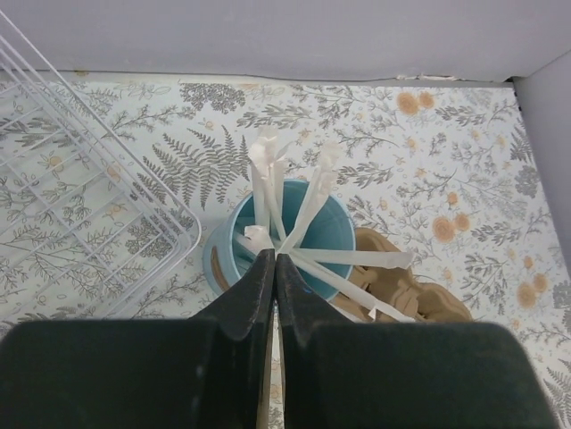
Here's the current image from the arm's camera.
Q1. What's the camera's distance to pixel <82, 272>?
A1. 35.7 cm

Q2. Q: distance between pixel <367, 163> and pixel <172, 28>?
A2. 30.0 cm

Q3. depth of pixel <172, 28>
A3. 37.9 cm

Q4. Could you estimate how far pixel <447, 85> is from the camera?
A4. 59.0 cm

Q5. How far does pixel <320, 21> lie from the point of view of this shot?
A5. 41.0 cm

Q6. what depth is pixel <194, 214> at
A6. 40.2 cm

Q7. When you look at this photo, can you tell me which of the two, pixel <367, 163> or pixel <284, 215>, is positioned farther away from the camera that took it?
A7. Pixel <367, 163>

